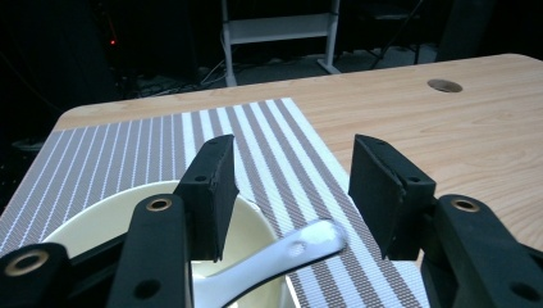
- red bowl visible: no
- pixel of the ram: not in the image
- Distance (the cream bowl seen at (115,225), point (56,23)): 59 inches
